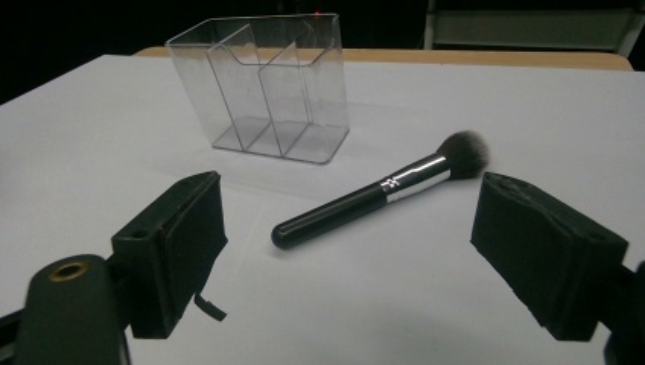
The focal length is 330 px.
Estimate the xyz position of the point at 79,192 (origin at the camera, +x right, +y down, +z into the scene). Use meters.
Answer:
(-0.220, 0.009, 0.298)

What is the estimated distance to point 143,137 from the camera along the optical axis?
0.357m

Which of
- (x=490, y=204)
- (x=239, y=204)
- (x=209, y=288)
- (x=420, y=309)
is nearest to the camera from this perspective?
(x=490, y=204)

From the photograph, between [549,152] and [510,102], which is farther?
[510,102]

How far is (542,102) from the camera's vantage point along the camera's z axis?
303 mm

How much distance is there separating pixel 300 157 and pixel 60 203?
0.217m

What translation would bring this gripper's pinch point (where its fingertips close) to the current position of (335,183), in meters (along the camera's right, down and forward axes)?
(0.002, -0.006, 0.146)

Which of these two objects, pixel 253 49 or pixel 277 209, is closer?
pixel 277 209

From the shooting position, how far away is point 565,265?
68 millimetres

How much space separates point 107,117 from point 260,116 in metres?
0.265

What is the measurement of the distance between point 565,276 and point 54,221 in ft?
1.121

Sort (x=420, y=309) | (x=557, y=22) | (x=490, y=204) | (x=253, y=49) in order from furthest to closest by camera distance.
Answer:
1. (x=557, y=22)
2. (x=253, y=49)
3. (x=420, y=309)
4. (x=490, y=204)

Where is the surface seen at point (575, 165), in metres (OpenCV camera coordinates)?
(0.185, -0.013, 0.239)

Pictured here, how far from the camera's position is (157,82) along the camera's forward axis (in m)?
0.474

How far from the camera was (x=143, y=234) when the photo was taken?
0.218ft

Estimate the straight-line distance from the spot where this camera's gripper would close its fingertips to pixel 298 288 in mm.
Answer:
103

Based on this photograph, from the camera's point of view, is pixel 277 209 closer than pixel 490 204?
No

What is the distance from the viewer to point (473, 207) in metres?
0.222

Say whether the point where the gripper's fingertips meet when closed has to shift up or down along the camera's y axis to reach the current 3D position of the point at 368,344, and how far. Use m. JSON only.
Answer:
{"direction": "down", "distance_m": 0.076}

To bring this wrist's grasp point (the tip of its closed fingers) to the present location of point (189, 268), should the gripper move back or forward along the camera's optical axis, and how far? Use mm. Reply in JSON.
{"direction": "back", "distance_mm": 34}

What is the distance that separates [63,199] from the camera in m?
0.293

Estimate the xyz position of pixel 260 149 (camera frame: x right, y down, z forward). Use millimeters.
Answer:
(-54, -29, 292)

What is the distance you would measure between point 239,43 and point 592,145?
290mm

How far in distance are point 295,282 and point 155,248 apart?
142 millimetres

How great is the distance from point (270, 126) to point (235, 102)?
1.35 inches

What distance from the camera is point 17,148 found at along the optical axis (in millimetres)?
378

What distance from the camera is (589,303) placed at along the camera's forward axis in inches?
2.68
